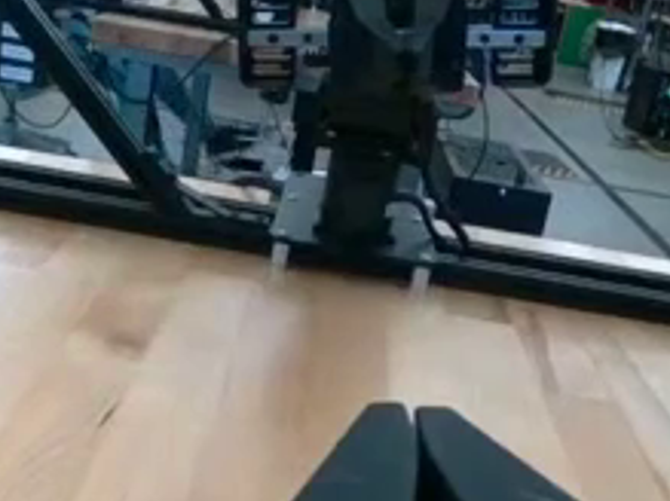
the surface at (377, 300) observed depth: 28.8 inches
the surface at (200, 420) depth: 20.0 inches
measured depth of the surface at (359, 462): 3.6 inches
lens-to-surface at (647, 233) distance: 147.5 inches
